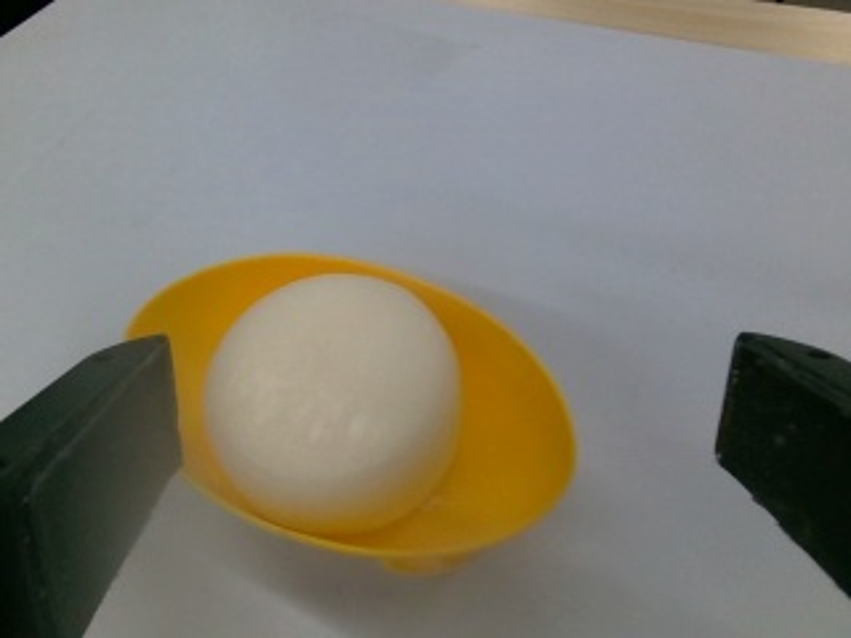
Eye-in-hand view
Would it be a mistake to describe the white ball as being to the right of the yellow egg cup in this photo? yes
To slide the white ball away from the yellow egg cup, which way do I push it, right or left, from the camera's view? left
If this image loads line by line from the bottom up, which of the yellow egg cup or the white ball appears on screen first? the yellow egg cup
